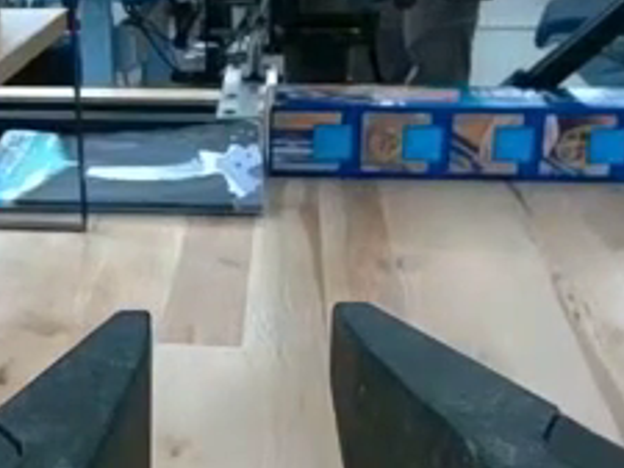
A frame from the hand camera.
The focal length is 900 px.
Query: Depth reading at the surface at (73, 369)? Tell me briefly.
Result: Depth: 3.3 inches.
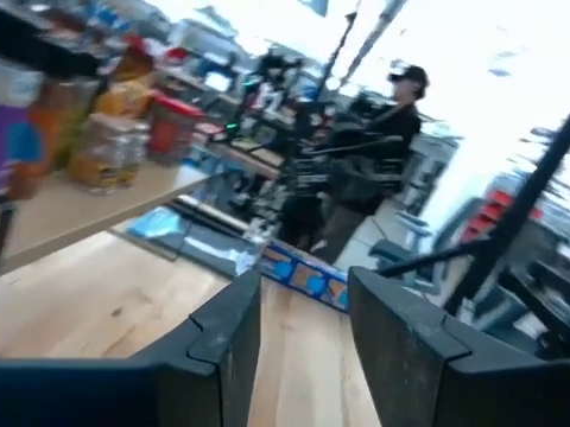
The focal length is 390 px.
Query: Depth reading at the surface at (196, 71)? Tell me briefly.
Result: Depth: 150.8 inches.
